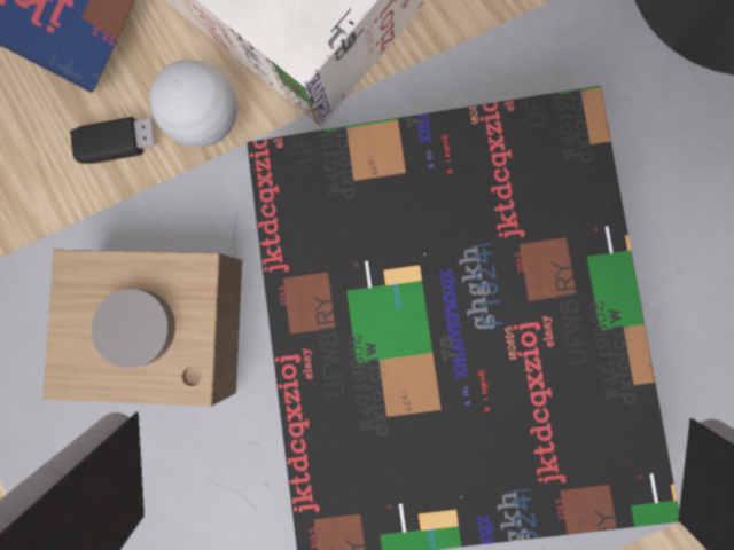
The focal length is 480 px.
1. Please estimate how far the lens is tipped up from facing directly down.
5°.
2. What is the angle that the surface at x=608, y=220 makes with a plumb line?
90°.
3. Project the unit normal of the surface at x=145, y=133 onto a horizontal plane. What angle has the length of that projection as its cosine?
89°.
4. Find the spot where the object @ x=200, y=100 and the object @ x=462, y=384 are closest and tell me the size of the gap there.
0.8 inches.
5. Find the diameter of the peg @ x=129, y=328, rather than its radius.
1.3 inches.
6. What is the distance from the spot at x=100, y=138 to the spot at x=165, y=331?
4.6 inches.
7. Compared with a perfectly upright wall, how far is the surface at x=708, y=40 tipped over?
9°.
